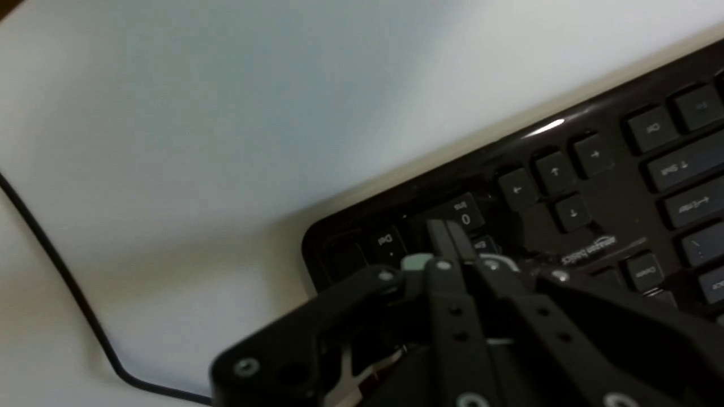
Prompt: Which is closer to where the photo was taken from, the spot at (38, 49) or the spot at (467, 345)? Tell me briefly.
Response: The spot at (467, 345) is in front.

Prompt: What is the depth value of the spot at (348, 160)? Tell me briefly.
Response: Maybe 8.0 in.

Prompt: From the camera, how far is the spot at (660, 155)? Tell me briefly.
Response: The spot at (660, 155) sits about 7.5 in away.

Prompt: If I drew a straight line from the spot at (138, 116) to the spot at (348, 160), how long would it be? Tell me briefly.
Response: About 4.0 in apart.

